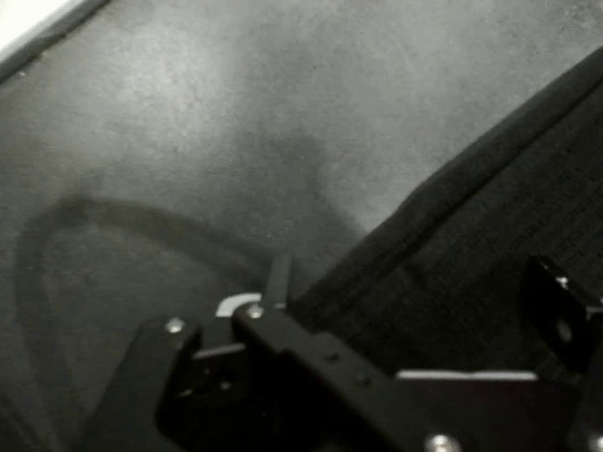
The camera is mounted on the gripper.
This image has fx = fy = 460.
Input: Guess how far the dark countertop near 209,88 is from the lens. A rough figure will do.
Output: 17 cm
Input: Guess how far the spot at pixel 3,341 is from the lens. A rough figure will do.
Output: 16 cm
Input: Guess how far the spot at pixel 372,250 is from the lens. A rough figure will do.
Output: 17 cm
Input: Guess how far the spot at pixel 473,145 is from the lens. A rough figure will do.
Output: 17 cm
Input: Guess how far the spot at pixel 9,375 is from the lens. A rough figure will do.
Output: 16 cm
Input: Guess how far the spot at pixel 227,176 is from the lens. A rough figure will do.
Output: 17 cm
